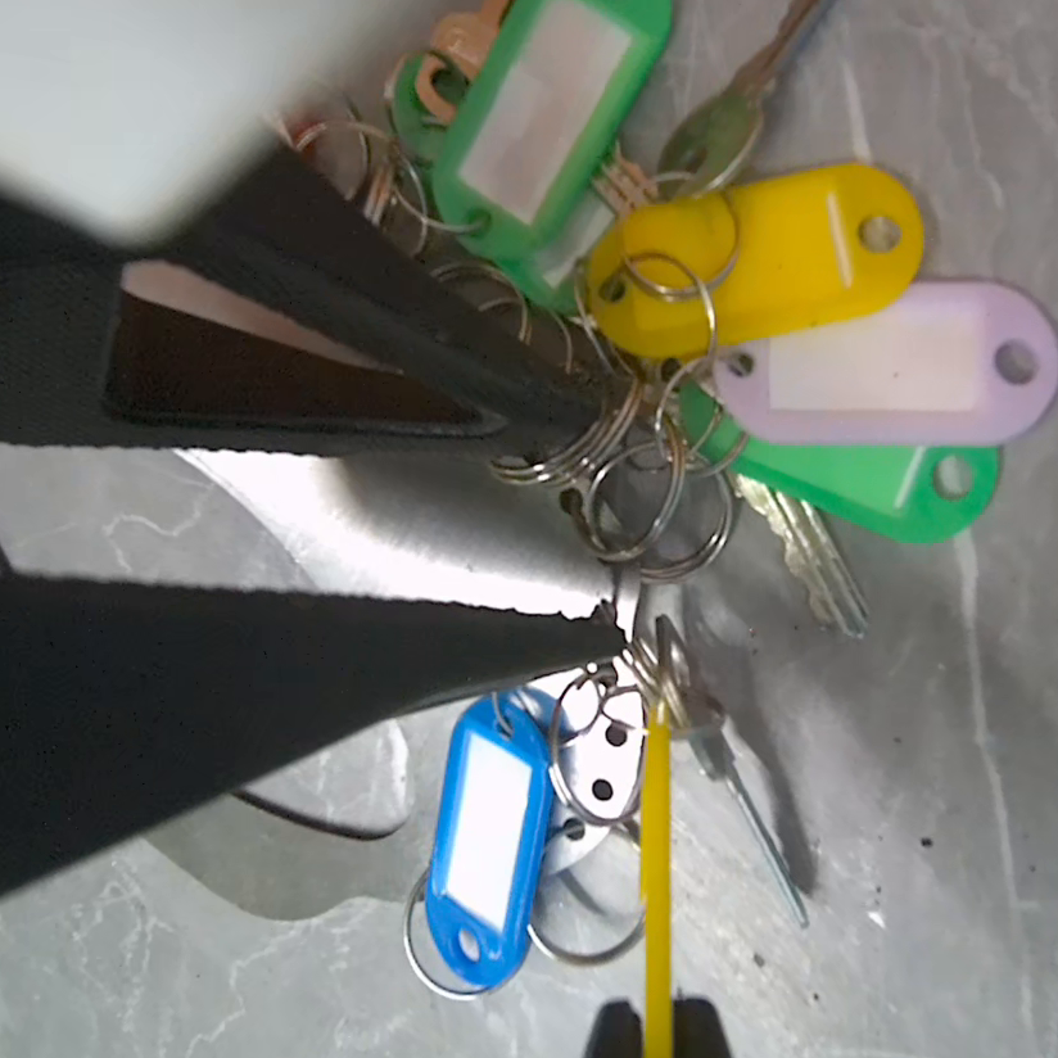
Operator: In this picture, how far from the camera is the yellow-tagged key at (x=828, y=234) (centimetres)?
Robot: 12.6 cm.
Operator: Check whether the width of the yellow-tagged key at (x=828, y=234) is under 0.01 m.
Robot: No.
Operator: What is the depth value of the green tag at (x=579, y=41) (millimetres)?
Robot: 132 mm.
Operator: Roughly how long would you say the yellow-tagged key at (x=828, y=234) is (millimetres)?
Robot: 50 mm.
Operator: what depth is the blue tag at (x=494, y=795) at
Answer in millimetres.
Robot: 151 mm.
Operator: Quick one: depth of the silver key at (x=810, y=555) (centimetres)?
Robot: 13.8 cm.
